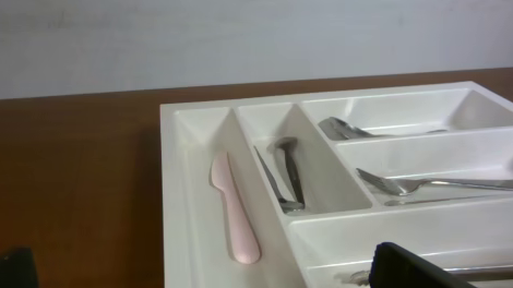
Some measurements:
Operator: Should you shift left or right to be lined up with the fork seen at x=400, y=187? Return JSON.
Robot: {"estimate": "right"}
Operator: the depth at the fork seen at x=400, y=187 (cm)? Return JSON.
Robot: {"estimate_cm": 37.3}
